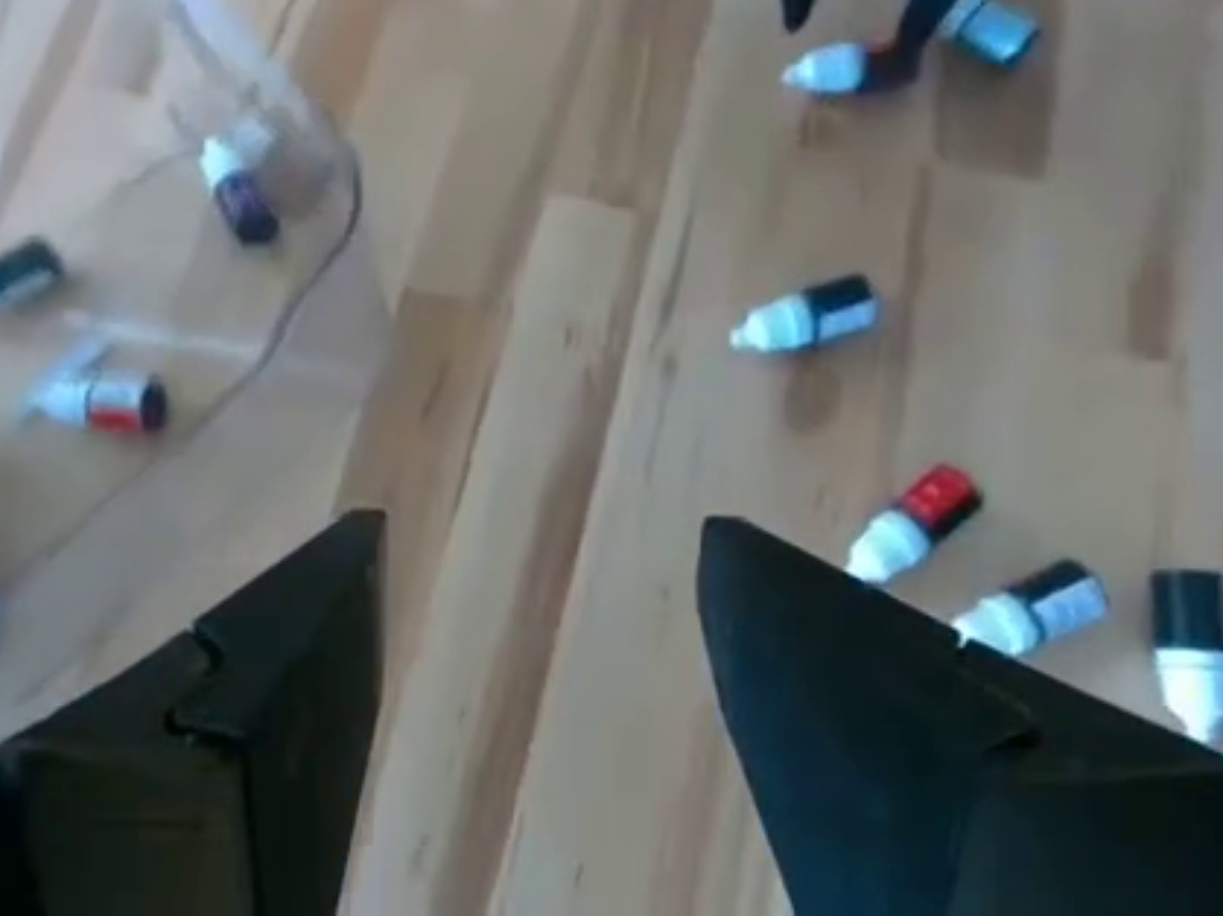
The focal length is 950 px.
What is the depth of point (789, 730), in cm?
8.4
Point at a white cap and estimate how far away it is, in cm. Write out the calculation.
Pixel: (827, 74)
Edge pixels: (789, 68), (865, 68)
Span in the image = 865 - 789 = 76 px
Real span ≈ 2.7 cm
Depth = focal length × real span / span in the image = 950 × 2.7 / 76 = 33.8 cm
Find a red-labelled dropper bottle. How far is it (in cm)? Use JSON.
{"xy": [944, 503], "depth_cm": 29.4}
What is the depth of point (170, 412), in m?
0.357
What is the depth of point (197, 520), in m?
0.342
